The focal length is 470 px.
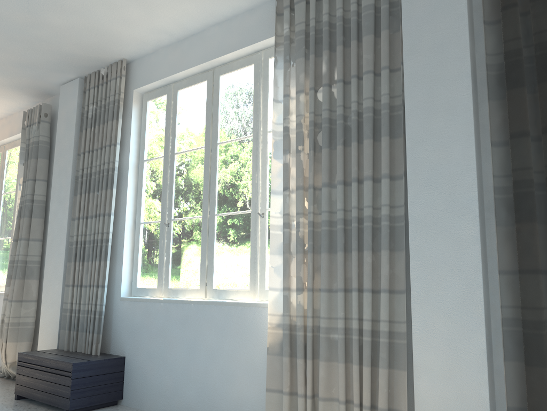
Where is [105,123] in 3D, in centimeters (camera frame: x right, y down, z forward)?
(-166, -87, 469)

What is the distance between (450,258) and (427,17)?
1.39 m

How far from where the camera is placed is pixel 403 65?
2850mm

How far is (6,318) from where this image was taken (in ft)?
16.4

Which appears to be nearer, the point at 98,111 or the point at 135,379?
the point at 135,379

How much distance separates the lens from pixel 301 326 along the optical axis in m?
2.99

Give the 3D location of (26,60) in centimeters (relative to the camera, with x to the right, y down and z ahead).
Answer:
(-246, -151, 473)

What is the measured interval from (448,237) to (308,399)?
129cm

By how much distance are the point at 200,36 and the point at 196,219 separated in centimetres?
160

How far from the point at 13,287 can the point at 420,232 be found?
439 centimetres

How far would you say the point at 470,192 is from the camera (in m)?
2.47

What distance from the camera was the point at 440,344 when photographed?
2.46 metres

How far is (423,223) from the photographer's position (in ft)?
8.53

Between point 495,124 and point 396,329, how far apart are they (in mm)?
1237

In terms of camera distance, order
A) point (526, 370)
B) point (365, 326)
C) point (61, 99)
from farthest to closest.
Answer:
point (61, 99) > point (365, 326) > point (526, 370)

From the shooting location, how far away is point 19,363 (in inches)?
169

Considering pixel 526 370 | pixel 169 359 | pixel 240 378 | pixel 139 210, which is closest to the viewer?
pixel 526 370

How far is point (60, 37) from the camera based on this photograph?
14.1 feet

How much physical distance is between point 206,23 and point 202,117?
79cm

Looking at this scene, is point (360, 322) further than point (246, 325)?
No

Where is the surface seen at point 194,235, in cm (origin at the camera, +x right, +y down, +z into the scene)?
(-67, 20, 401)

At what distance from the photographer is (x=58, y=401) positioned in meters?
3.84

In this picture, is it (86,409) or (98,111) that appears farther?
(98,111)
